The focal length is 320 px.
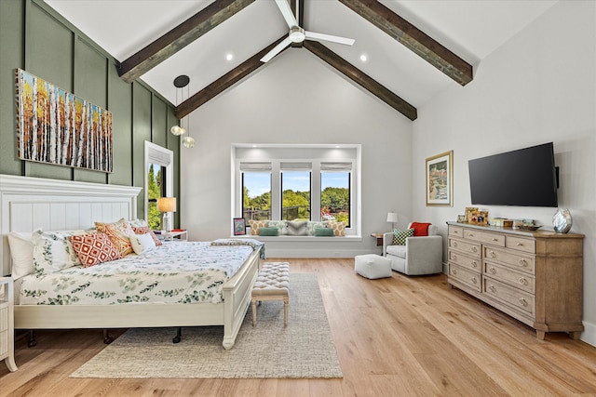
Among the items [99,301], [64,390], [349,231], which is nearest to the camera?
[64,390]

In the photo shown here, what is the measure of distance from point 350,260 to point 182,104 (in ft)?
15.4

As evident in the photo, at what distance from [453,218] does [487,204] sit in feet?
3.65

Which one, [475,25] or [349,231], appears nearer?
[475,25]

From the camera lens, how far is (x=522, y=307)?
301 cm

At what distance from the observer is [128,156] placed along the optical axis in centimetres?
464

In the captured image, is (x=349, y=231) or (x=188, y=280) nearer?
(x=188, y=280)

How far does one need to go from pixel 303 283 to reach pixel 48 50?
4062 mm

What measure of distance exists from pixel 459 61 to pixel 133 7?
4.35m

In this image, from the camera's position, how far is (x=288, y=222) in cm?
703

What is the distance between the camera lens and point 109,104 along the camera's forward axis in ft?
13.6

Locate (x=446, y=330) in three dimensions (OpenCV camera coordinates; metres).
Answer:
(1.42, 1.27, 3.04)

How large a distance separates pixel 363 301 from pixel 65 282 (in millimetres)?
3088

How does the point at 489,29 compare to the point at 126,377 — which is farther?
the point at 489,29

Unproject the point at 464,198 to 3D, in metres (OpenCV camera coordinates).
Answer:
(2.55, 0.00, 4.87)

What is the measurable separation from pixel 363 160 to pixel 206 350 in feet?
17.0

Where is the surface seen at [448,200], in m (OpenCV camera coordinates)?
(2.53, 0.03, 5.33)

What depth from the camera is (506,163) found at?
367cm

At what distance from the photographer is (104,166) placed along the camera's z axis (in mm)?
4023

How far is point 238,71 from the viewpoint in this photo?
6.33m

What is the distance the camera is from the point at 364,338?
2.86 m

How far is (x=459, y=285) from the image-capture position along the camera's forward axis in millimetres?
4156

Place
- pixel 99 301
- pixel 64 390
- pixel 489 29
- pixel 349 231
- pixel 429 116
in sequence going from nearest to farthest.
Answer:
1. pixel 64 390
2. pixel 99 301
3. pixel 489 29
4. pixel 429 116
5. pixel 349 231
